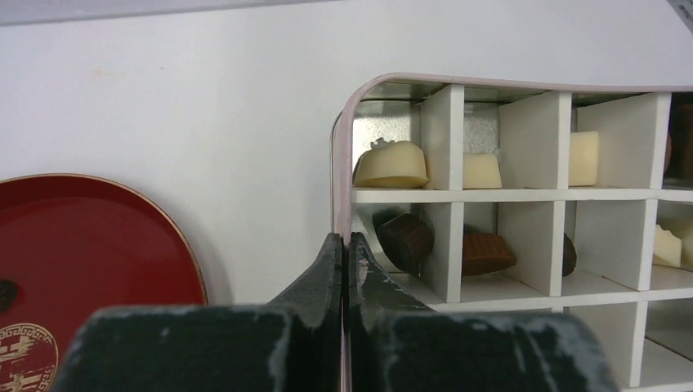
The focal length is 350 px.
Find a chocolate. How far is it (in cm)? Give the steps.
Location: (405, 234)
Opposite edges: (390, 221), (422, 260)
Size in the image = sqrt((422 - 390)**2 + (260 - 221)**2) = 50 px
Real size ~ 2.2 cm
Depth = focal length * real size / size in the image = 350 * 2.2 / 50 = 15.4 cm
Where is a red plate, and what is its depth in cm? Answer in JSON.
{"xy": [97, 253], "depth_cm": 28.6}
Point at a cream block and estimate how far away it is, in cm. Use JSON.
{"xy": [583, 139], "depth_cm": 16.9}
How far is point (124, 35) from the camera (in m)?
0.401
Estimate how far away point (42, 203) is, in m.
0.305
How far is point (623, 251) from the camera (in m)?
0.161
